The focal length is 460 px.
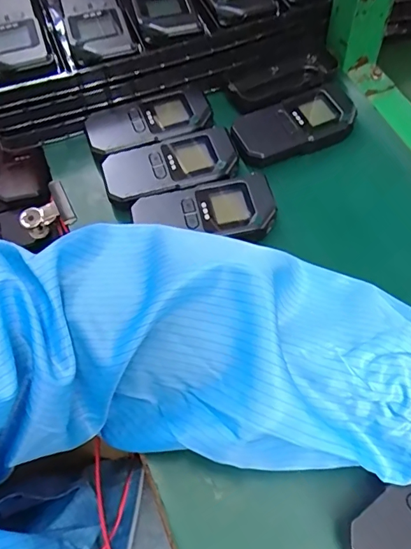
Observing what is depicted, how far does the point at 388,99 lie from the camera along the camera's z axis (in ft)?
1.473

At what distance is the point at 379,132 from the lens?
0.427 m

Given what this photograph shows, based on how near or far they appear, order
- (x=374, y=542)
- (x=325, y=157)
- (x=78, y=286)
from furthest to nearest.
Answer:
1. (x=325, y=157)
2. (x=78, y=286)
3. (x=374, y=542)

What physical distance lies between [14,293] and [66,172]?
0.678 ft

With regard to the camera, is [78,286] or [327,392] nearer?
[327,392]

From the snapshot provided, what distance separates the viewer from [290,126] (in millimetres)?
415

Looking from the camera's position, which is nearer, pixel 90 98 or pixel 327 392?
pixel 327 392

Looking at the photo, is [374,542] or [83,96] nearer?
[374,542]

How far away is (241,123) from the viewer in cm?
42.2

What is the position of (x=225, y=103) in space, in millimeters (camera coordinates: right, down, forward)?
(20, -167, 454)

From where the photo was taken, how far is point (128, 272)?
302mm

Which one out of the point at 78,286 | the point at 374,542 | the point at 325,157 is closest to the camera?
the point at 374,542

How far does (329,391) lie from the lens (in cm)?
26.9

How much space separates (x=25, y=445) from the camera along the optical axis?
28.1 cm

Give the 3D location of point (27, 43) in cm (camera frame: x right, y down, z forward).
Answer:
(-16.1, -20.8, 42.5)

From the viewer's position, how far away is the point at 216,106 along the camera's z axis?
446 millimetres

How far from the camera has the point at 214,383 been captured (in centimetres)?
27.8

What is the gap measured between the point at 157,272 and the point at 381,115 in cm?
28.8

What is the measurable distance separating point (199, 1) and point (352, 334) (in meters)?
0.352

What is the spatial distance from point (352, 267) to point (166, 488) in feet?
0.716

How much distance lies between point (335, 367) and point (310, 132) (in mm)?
233

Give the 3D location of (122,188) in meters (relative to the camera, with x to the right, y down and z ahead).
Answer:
(-0.069, -0.070, 0.384)
